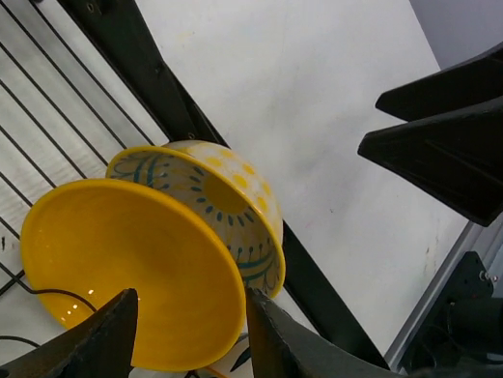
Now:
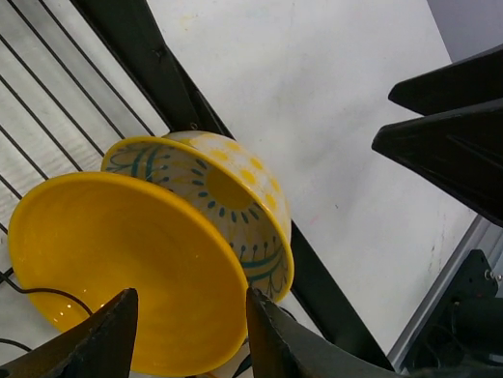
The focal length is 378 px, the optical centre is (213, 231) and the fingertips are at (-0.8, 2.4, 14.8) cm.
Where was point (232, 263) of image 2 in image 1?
[229, 264]
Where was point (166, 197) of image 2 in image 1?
[167, 202]
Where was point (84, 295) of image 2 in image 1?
[90, 295]
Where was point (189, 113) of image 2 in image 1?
[186, 124]
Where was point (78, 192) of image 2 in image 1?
[85, 198]
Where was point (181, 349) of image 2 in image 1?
[183, 345]
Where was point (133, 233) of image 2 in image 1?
[136, 235]
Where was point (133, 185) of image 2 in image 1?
[136, 190]
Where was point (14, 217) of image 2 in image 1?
[26, 223]
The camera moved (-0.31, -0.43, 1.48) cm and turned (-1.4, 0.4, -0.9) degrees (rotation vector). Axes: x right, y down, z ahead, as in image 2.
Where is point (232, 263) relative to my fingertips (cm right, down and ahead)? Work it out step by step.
Match in image 1: (229, 264)
Lens distortion: small
Corrected for the turn = (229, 264) rotated by (1.4, -0.4, 0.9) degrees = (226, 255)
Shift in y = 255 - 263 = -8 px, too small to triangulate
Depth ≈ 15.5 cm
Right of the camera = (x - centre x) × depth / focal length = (232 - 213) × 15.5 / 378 = 0.8 cm
Down from the camera = (y - centre y) × depth / focal length = (263 - 231) × 15.5 / 378 = 1.3 cm
Offset = (right, down, depth) - fingertips = (0.8, 1.3, 15.5) - (-0.8, 2.4, 14.8) = (1.6, -1.1, 0.7) cm
Is that point where the fingertips would close? maybe
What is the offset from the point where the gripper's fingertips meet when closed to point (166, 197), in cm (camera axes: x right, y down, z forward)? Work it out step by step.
Match in image 1: (167, 202)
Lens distortion: small
Corrected for the turn = (167, 202) rotated by (1.4, -0.4, 0.9) degrees = (165, 192)
Shift in y = 192 - 197 = -5 px, too small to triangulate
Depth ≈ 14.7 cm
Right of the camera = (x - centre x) × depth / focal length = (166 - 213) × 14.7 / 378 = -1.8 cm
Down from the camera = (y - centre y) × depth / focal length = (197 - 231) × 14.7 / 378 = -1.3 cm
Offset = (right, down, depth) - fingertips = (-1.8, -1.3, 14.7) - (-0.8, 2.4, 14.8) = (-1.0, -3.7, -0.1) cm
Is that point where the fingertips would close? no
